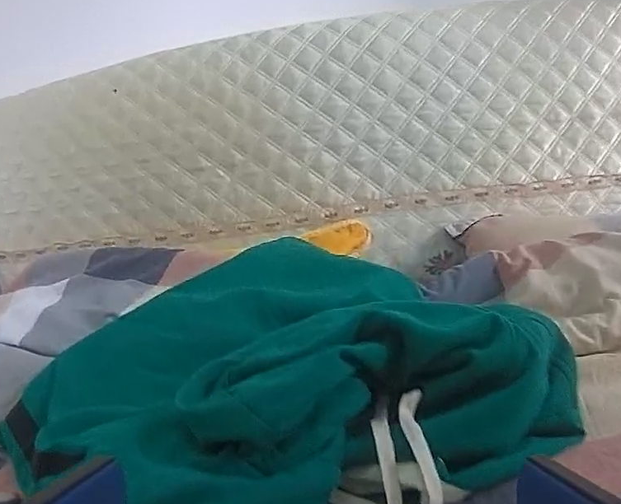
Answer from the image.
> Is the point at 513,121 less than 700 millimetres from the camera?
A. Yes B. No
B. No
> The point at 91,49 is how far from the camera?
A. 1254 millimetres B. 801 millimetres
A. 1254 millimetres
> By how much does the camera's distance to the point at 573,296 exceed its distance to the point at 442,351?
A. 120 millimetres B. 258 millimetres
B. 258 millimetres
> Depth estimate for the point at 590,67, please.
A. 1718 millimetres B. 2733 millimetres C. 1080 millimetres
C. 1080 millimetres
